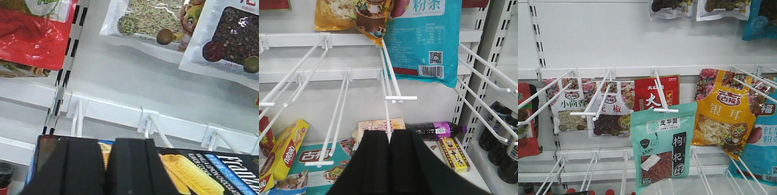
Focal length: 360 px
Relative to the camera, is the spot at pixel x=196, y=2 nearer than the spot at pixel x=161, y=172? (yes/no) No.
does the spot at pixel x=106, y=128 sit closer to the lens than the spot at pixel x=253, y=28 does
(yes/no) No.
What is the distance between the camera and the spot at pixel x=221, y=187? 249 mm.
